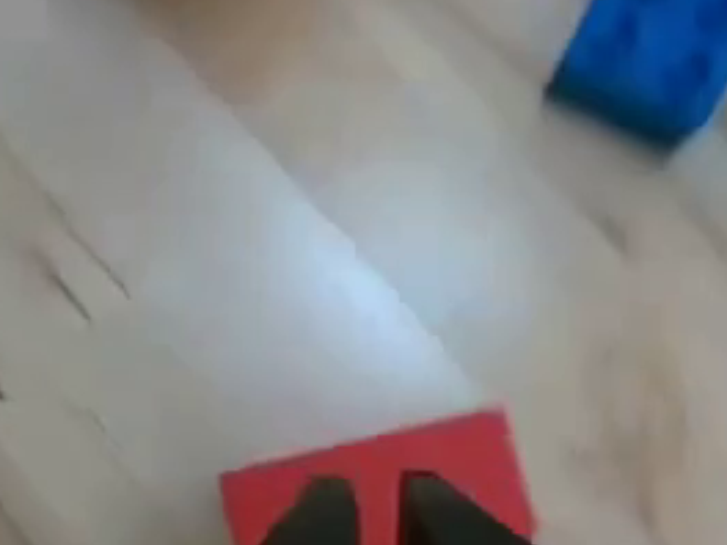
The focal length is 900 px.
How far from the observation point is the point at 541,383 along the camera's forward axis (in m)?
0.194

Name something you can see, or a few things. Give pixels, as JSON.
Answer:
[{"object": "red block", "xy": [384, 480]}]

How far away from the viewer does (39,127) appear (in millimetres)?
201

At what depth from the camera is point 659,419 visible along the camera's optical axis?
0.194 meters

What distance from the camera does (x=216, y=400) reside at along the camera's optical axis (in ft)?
0.625

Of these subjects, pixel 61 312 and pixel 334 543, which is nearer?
pixel 334 543

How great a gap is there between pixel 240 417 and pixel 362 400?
1.04 inches

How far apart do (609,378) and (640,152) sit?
50 mm

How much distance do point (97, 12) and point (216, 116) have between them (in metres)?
0.038

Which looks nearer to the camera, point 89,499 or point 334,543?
point 334,543

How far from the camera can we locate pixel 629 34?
188 millimetres

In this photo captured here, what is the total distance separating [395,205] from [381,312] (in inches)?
0.95

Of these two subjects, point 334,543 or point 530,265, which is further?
point 530,265

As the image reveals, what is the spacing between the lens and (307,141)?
20.3 centimetres

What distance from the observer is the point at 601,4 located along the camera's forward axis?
0.192 metres

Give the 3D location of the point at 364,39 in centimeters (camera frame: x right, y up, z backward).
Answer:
(0.0, 5.2, -20.8)

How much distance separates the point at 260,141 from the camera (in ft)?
0.665

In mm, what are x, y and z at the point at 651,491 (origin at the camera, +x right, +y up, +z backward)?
(60, -46, -190)
